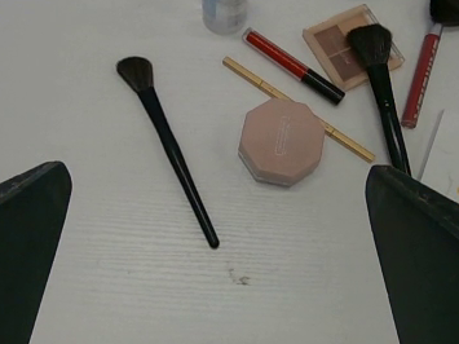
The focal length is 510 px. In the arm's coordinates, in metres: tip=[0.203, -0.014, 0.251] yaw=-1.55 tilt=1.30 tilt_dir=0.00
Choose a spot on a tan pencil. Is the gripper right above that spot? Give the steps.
Tan pencil: at (348, 141)
Going straight down, the gripper lands at: (214, 273)
Error right in the picture ≈ 0.107 m
Error up in the picture ≈ 0.104 m
Picture right, in the arm's axes = (cos(yaw), sin(yaw)) = (cos(-1.55), sin(-1.55)) = (0.021, -1.000)
Picture up, in the arm's axes = (-sin(yaw), cos(yaw)) = (1.000, 0.021)
Move = error right × picture right + error up × picture up = 0.107 × (0.021, -1.000) + 0.104 × (1.000, 0.021) = (0.106, -0.105) m
Target = tip + move = (0.203, -0.014) + (0.106, -0.105) = (0.309, -0.119) m
Distance to move = √(0.106² + (-0.105)²) = 0.149 m
Lined up (within 0.02 m)? 0.149 ≥ 0.02, so no
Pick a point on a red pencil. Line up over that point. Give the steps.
Red pencil: at (291, 64)
Going straight down, the gripper lands at: (214, 273)
Error right in the picture ≈ 0.063 m
Error up in the picture ≈ 0.172 m
Picture right, in the arm's axes = (cos(yaw), sin(yaw)) = (cos(-1.55), sin(-1.55)) = (0.021, -1.000)
Picture up, in the arm's axes = (-sin(yaw), cos(yaw)) = (1.000, 0.021)
Move = error right × picture right + error up × picture up = 0.063 × (0.021, -1.000) + 0.172 × (1.000, 0.021) = (0.173, -0.059) m
Target = tip + move = (0.203, -0.014) + (0.173, -0.059) = (0.376, -0.073) m
Distance to move = √(0.173² + (-0.059)²) = 0.183 m
Lined up already (within 0.02 m)? 0.183 ≥ 0.02, so no
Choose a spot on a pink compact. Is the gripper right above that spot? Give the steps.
Pink compact: at (282, 144)
Going straight down, the gripper lands at: (214, 273)
Error right in the picture ≈ 0.050 m
Error up in the picture ≈ 0.091 m
Picture right, in the arm's axes = (cos(yaw), sin(yaw)) = (cos(-1.55), sin(-1.55)) = (0.021, -1.000)
Picture up, in the arm's axes = (-sin(yaw), cos(yaw)) = (1.000, 0.021)
Move = error right × picture right + error up × picture up = 0.050 × (0.021, -1.000) + 0.091 × (1.000, 0.021) = (0.092, -0.048) m
Target = tip + move = (0.203, -0.014) + (0.092, -0.048) = (0.295, -0.062) m
Distance to move = √(0.092² + (-0.048)²) = 0.104 m
Lined up (within 0.02 m)? 0.104 ≥ 0.02, so no
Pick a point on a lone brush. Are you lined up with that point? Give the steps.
Lone brush: at (166, 145)
Going straight down, the gripper lands at: (214, 273)
Error right in the picture ≈ -0.040 m
Error up in the picture ≈ 0.097 m
Picture right, in the arm's axes = (cos(yaw), sin(yaw)) = (cos(-1.55), sin(-1.55)) = (0.021, -1.000)
Picture up, in the arm's axes = (-sin(yaw), cos(yaw)) = (1.000, 0.021)
Move = error right × picture right + error up × picture up = -0.040 × (0.021, -1.000) + 0.097 × (1.000, 0.021) = (0.096, 0.042) m
Target = tip + move = (0.203, -0.014) + (0.096, 0.042) = (0.299, 0.028) m
Distance to move = √(0.096² + 0.042²) = 0.105 m
Lined up (within 0.02 m)? 0.105 ≥ 0.02, so no
